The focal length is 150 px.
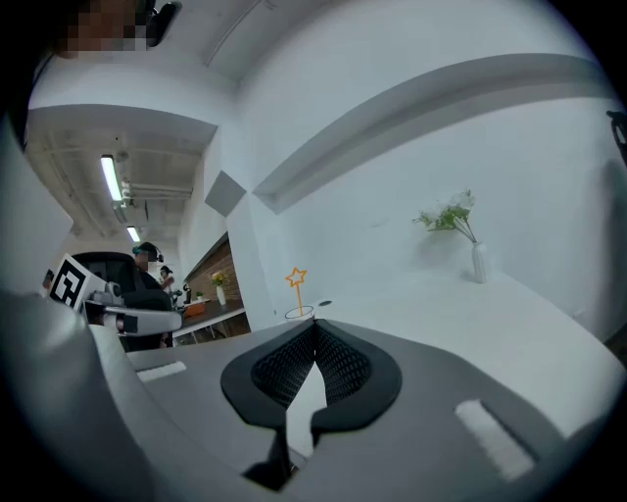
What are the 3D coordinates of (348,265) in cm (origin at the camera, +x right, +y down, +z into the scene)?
(15.6, 7.7, 68.3)

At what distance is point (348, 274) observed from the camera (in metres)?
0.688

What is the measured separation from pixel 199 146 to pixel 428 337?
302.9 cm

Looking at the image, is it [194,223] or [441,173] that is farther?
[194,223]

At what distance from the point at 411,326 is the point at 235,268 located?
1.078m

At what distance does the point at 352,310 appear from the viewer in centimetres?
50.3

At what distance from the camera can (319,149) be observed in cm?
63.2

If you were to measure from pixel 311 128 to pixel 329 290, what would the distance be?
77.9 cm

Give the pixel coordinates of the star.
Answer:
(295, 278)

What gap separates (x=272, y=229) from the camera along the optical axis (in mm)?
896

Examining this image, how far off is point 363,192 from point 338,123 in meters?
0.311

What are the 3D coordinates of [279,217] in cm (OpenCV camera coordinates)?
(-22.9, -20.5, 93.2)

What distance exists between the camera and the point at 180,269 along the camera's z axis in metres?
3.712

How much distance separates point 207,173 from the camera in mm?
898

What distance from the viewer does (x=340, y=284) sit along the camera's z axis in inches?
28.22

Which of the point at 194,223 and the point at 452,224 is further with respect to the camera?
the point at 194,223

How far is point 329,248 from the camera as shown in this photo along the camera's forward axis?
0.735 metres

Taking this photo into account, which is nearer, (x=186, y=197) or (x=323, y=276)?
(x=323, y=276)
